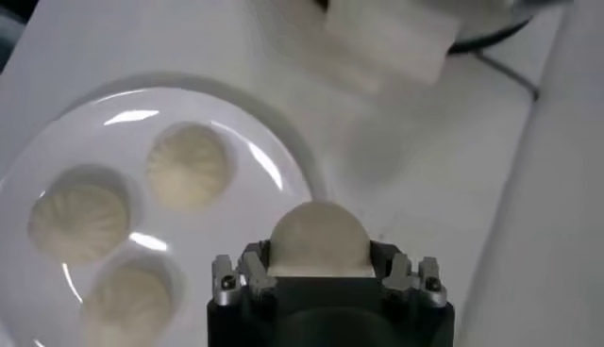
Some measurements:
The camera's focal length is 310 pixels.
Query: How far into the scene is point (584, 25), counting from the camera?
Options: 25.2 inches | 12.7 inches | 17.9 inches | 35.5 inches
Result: 17.9 inches
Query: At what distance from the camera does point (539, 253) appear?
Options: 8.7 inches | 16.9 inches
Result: 16.9 inches
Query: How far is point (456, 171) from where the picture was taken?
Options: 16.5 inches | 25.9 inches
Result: 16.5 inches
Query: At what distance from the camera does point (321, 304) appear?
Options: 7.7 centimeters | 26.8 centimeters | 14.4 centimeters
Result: 14.4 centimeters
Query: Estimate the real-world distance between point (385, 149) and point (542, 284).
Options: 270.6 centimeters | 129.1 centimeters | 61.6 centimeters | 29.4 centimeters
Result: 29.4 centimeters
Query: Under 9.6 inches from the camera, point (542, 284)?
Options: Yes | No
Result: No
